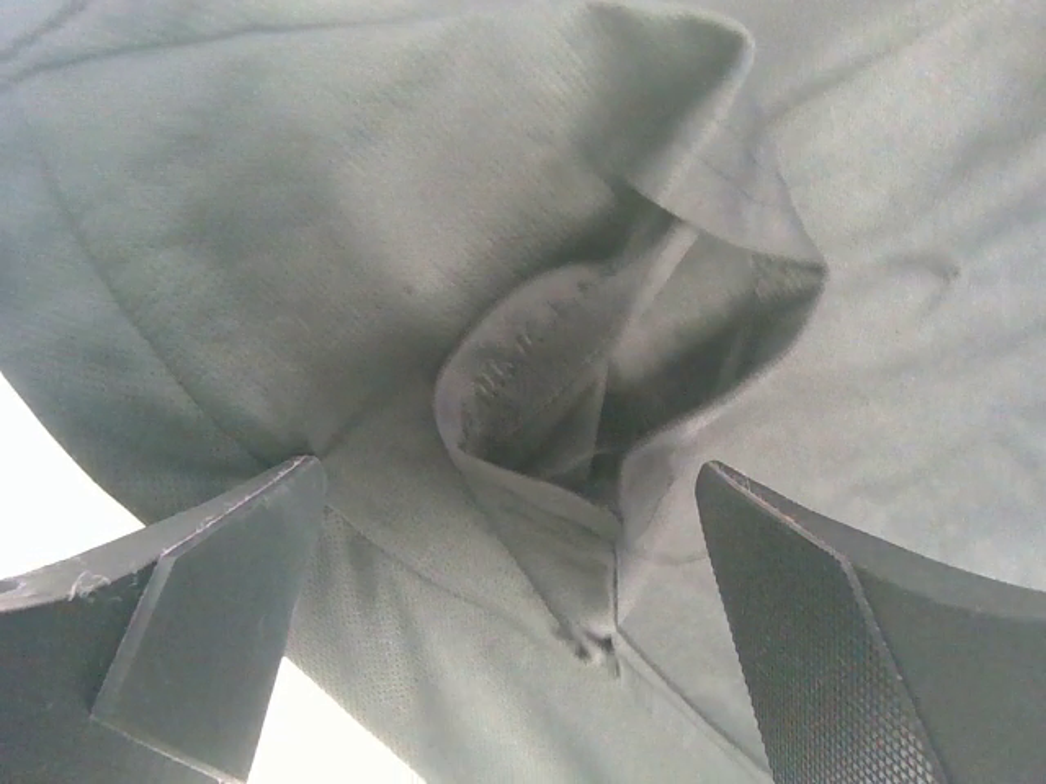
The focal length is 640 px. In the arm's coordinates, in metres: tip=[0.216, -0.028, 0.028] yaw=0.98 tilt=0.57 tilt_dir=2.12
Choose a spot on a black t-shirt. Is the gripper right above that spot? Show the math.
Black t-shirt: pixel (295, 213)
Going straight down, the gripper lands at: (496, 461)
Offset right in the image: about -0.041 m
Offset up in the image: about 0.058 m
Image right, in the arm's axes = (cos(yaw), sin(yaw)) = (cos(0.98), sin(0.98)) = (0.557, 0.830)
Image up, in the arm's axes = (-sin(yaw), cos(yaw)) = (-0.830, 0.557)
Move = offset right * image right + offset up * image up = -0.041 * (0.557, 0.830) + 0.058 * (-0.830, 0.557) = (-0.071, -0.002) m
Target = tip + move = (0.216, -0.028) + (-0.071, -0.002) = (0.145, -0.030) m
Length of the move = sqrt((-0.071)^2 + (-0.002)^2) = 0.071 m
Lined up (within 0.02 m)? 0.071 >= 0.02, so no
